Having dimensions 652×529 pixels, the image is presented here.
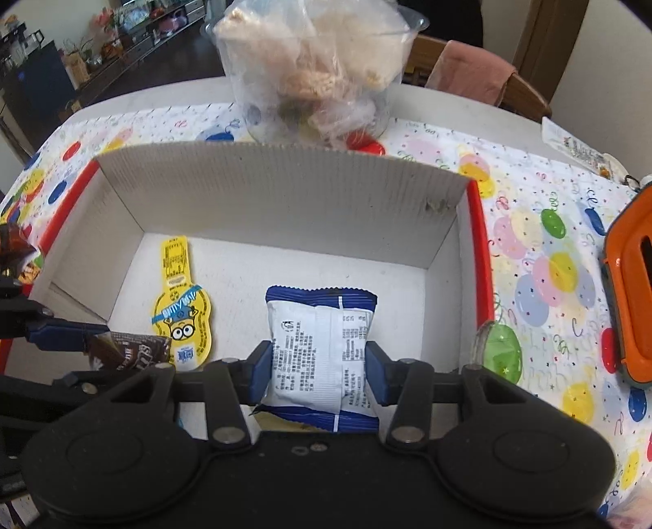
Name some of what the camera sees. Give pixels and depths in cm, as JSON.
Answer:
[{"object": "brown packet", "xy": [130, 349], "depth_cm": 14.1}, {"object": "blue-and-white snack packet", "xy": [321, 342], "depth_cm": 14.3}, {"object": "pink cloth", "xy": [472, 73], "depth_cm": 46.2}, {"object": "balloon-print tablecloth", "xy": [529, 252], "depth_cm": 25.5}, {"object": "yellow snack", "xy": [181, 309], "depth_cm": 22.5}]

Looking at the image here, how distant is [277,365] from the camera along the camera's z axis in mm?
138

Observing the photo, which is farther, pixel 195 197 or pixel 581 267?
pixel 581 267

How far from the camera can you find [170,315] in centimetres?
22.3

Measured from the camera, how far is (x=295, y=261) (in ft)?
0.834

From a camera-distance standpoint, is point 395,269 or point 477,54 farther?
point 477,54

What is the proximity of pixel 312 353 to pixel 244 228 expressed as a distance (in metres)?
0.141

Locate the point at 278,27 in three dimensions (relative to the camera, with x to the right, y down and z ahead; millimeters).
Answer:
(-34, -206, 185)

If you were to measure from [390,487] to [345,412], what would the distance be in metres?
0.088

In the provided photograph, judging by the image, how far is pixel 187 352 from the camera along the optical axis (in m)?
0.209

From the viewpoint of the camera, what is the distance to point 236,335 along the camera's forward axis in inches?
8.87

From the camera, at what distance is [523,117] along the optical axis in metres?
0.376

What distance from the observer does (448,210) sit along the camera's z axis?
182 millimetres

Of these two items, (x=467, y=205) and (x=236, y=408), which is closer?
(x=236, y=408)

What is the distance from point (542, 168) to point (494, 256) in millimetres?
201

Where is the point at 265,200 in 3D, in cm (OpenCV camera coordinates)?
(-3.9, -5.5, 21.1)

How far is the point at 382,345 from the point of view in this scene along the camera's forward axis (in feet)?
0.726

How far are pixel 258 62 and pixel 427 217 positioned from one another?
19.9 centimetres
